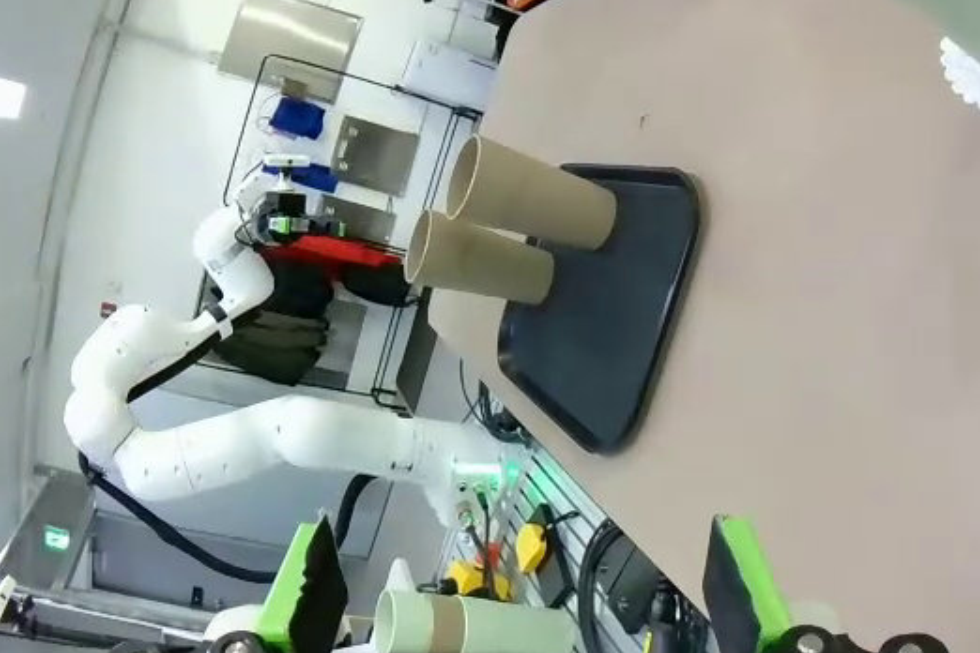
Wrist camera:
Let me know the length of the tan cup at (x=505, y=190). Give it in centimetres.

Approximately 17 cm.

